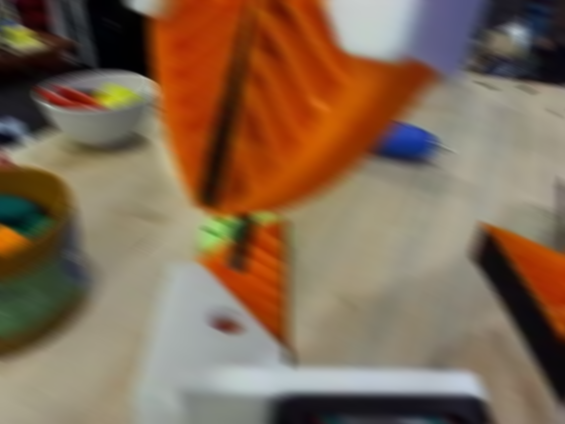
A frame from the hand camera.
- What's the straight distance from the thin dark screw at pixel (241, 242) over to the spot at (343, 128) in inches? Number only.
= 1.8
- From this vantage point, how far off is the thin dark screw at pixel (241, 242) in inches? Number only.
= 4.9
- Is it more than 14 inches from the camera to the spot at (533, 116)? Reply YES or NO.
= YES.
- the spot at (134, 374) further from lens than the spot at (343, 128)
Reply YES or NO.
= YES.
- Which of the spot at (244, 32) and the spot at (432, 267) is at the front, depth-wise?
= spot at (244, 32)
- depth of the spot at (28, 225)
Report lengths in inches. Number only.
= 14.4
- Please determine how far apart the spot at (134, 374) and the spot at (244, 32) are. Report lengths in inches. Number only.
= 10.9
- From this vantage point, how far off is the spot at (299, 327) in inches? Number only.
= 14.0
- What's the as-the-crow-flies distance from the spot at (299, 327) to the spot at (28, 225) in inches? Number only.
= 9.7
